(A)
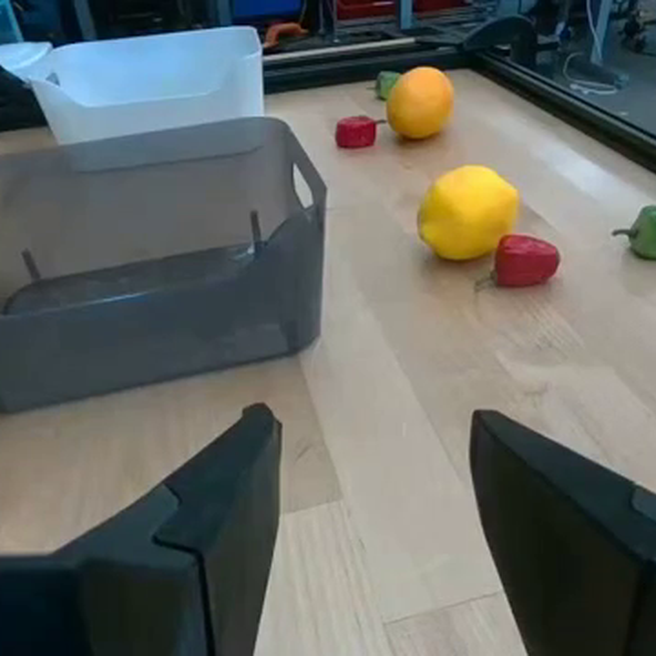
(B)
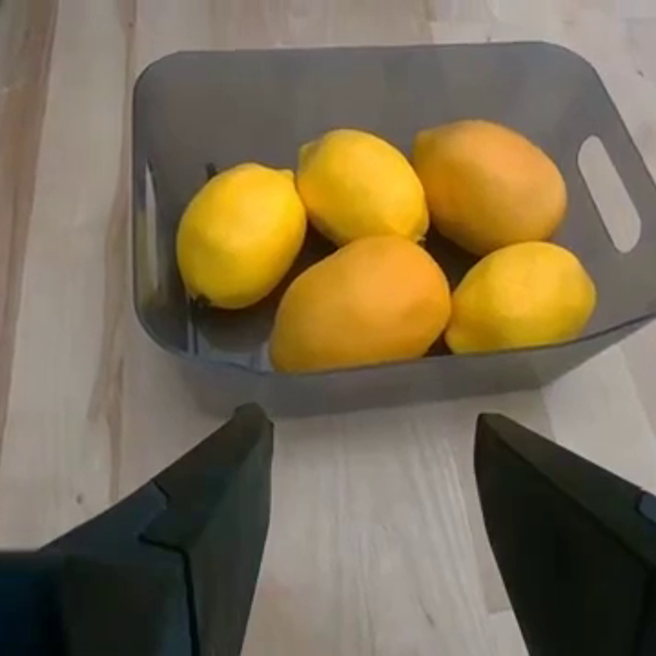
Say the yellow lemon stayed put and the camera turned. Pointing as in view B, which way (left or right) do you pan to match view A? left
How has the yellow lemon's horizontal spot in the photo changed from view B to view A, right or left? right
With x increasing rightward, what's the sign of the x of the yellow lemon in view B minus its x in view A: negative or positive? negative
